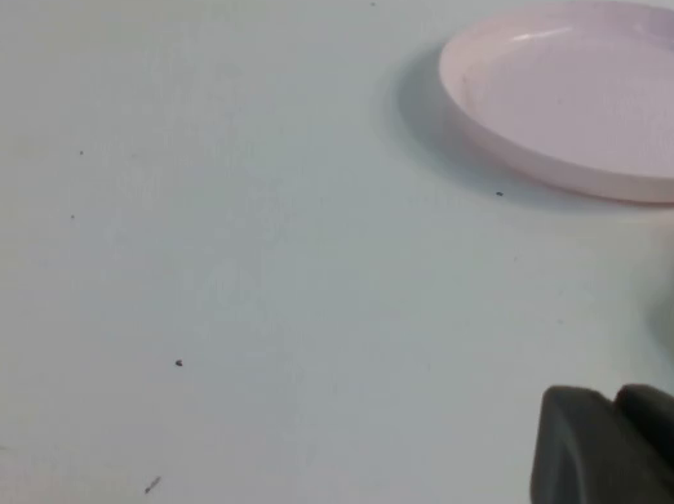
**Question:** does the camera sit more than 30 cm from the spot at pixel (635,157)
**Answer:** yes

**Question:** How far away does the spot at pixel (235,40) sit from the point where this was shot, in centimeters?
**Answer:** Somewhere near 49.5 cm.

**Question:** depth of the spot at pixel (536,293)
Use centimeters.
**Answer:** Its depth is about 31.4 cm.

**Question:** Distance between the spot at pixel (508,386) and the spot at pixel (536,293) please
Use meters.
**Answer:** It comes to 0.052 m.

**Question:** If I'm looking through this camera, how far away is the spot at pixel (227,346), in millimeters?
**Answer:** 291 mm.

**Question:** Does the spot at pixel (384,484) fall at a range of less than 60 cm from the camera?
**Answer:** yes

